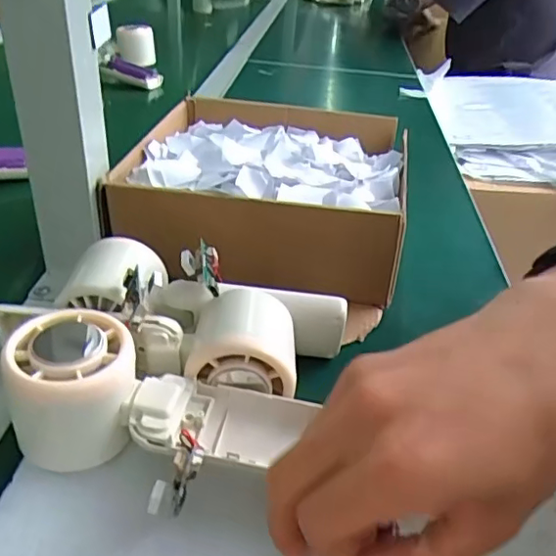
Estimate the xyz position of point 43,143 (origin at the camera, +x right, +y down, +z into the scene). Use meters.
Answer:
(-0.147, -0.084, 0.362)

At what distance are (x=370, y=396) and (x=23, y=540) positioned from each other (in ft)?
0.517

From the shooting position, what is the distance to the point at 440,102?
102.2 centimetres

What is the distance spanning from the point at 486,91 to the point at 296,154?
0.772m

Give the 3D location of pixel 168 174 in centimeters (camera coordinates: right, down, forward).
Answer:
(-7.3, -6.9, 38.7)

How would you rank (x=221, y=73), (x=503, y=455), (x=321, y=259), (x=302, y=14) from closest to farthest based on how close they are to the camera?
1. (x=503, y=455)
2. (x=321, y=259)
3. (x=221, y=73)
4. (x=302, y=14)

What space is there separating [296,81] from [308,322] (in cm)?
74.6

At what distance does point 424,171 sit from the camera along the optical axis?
596mm

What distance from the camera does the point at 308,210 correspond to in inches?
14.28

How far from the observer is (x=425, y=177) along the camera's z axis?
58.4 centimetres

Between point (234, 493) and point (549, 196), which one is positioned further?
point (549, 196)

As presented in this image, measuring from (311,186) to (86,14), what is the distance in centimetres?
17.4

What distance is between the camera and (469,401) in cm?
17.9

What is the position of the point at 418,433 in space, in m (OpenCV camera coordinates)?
(0.042, 0.046, 0.172)

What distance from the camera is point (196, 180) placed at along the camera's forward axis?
1.288ft

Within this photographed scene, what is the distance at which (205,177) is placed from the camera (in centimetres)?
39.5

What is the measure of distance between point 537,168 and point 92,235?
26.75 inches

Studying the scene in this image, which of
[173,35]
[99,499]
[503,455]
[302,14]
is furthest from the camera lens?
[173,35]

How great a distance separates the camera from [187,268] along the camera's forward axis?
0.321 m

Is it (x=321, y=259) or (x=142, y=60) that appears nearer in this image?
(x=321, y=259)

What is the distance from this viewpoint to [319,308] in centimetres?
33.3

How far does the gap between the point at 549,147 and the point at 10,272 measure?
0.752 meters
